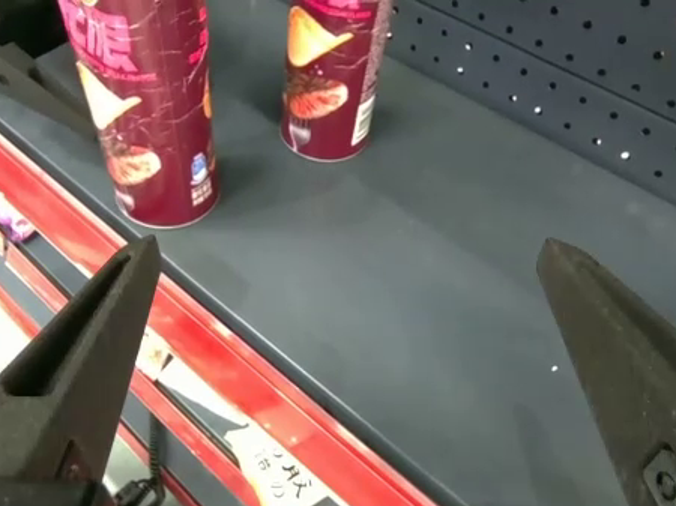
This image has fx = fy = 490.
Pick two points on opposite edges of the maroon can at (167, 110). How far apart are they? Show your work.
Real size ≈ 5.8 cm
Edge pixels: (93, 115), (211, 108)
Size in the image = √((211 - 93)² + (115 - 108)²) = 118 px
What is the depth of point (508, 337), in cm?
27.3
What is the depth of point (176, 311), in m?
0.274
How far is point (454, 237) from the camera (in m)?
0.314
